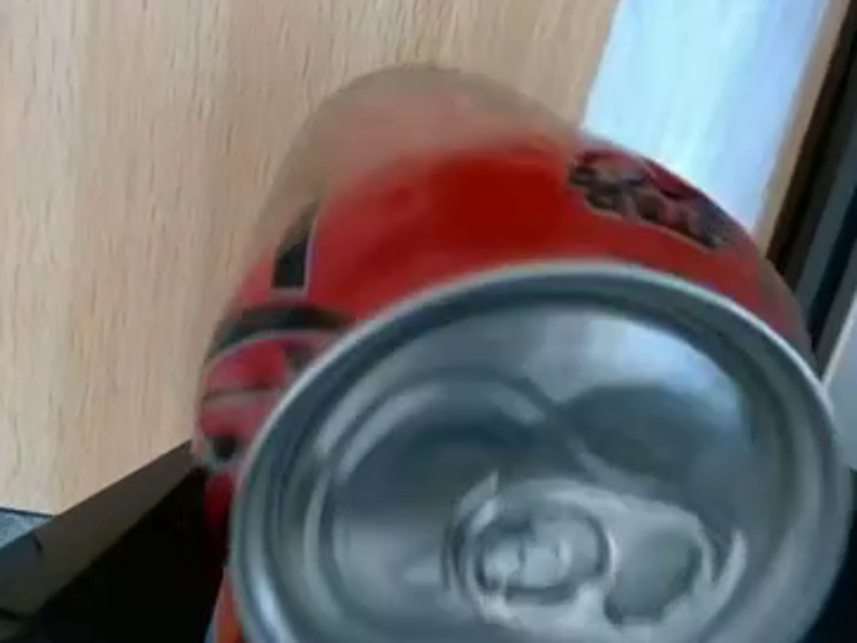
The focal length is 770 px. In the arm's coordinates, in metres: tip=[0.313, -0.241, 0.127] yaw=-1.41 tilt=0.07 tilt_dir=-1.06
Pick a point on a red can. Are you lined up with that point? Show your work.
Red can: pixel (506, 333)
Where the gripper would land: (465, 482)
Gap right in the image ≈ -0.003 m
Gap up in the image ≈ 0.034 m
Image right, in the arm's axes = (cos(yaw), sin(yaw)) = (cos(-1.41), sin(-1.41)) = (0.160, -0.987)
Image up, in the arm's axes = (-sin(yaw), cos(yaw)) = (0.987, 0.160)
Move = gap right * image right + gap up * image up = -0.003 * (0.160, -0.987) + 0.034 * (0.987, 0.160) = (0.033, 0.008) m
Target = tip + move = (0.313, -0.241) + (0.033, 0.008) = (0.346, -0.233) m
Distance to move = sqrt(0.033^2 + 0.008^2) = 0.034 m
Lined up (within 0.02 m)? 0.034 >= 0.02, so no
